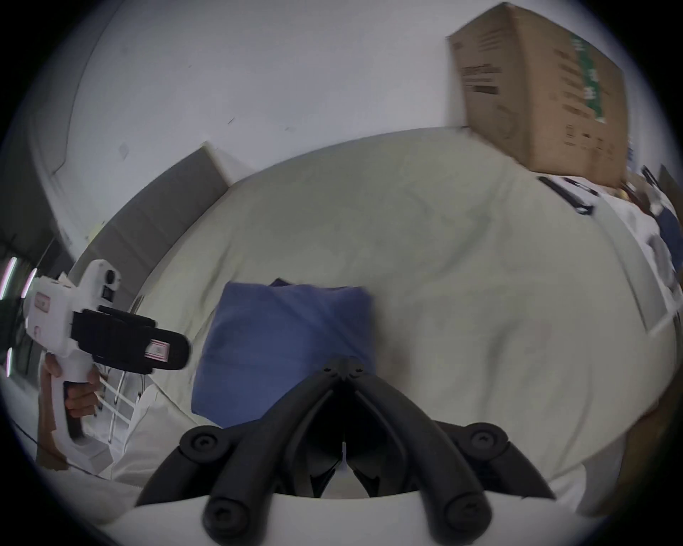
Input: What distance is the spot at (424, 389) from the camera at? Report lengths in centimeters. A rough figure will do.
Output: Approximately 16 centimeters.
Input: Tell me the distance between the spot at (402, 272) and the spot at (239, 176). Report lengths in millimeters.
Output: Approximately 1382 millimeters.
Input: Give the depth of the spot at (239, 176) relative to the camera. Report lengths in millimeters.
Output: Approximately 1180 millimeters.
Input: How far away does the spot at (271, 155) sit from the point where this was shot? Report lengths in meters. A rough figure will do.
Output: Approximately 1.05 meters.
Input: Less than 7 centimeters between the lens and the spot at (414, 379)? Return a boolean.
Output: False
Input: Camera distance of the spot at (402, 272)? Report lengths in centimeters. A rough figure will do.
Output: Approximately 26 centimeters.
